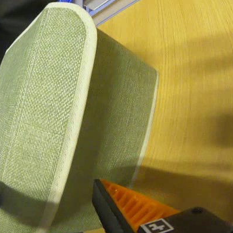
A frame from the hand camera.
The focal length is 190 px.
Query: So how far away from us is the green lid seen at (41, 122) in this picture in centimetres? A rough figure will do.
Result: The distance between the camera and the green lid seen at (41, 122) comes out to 13 cm.
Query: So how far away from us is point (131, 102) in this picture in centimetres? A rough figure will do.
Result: The distance between the camera and point (131, 102) comes out to 24 cm.
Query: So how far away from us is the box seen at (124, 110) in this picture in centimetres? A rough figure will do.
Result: The distance between the camera and the box seen at (124, 110) comes out to 23 cm.
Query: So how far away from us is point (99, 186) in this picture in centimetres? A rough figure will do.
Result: The distance between the camera and point (99, 186) comes out to 14 cm.
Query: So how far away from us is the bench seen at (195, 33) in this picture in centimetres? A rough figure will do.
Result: The distance between the camera and the bench seen at (195, 33) comes out to 25 cm.
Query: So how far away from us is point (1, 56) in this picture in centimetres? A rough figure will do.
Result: The distance between the camera and point (1, 56) comes out to 82 cm.
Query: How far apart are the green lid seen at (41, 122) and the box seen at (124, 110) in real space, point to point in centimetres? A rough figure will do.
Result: The Euclidean distance from the green lid seen at (41, 122) to the box seen at (124, 110) measures 12 cm.
